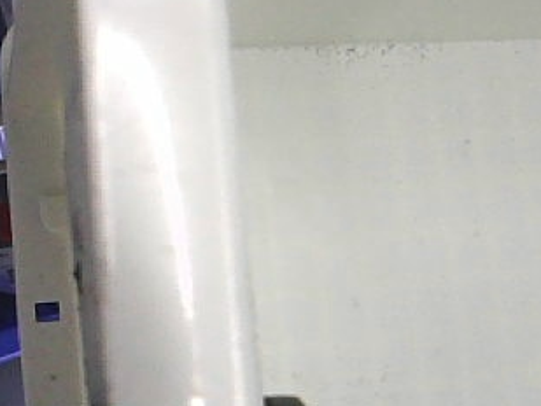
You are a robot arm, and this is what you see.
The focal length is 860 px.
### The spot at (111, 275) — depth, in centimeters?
8.8 cm

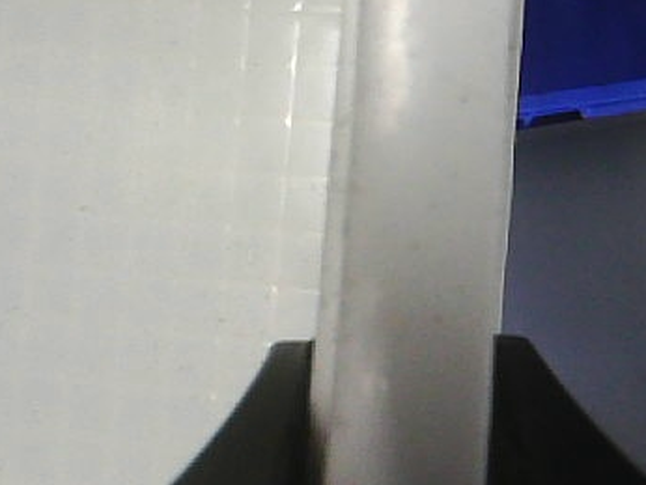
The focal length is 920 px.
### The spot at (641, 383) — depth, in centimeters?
107.8 cm

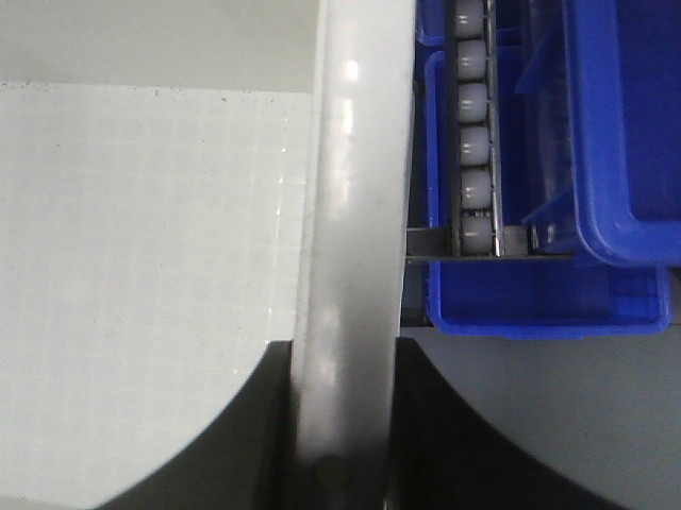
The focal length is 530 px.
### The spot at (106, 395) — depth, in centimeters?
31.5 cm

